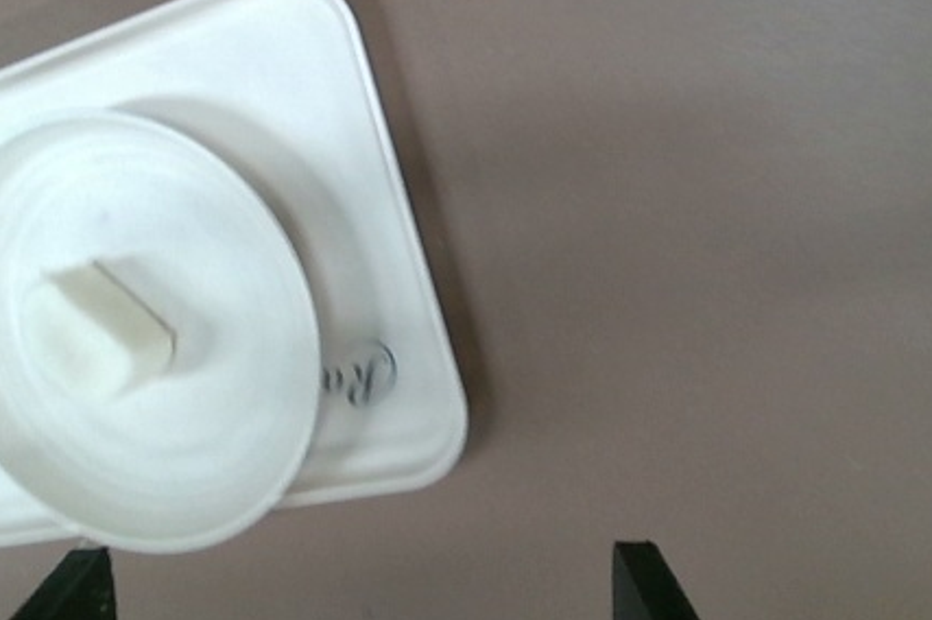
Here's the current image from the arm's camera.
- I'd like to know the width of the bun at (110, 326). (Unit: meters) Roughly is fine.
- 0.06 m.
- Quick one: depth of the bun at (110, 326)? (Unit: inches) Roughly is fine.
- 14 in.
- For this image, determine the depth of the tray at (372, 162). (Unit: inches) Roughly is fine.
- 14 in.
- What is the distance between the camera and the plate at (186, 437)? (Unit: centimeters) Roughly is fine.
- 40 cm.
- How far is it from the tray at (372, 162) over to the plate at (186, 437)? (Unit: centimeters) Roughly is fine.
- 16 cm.
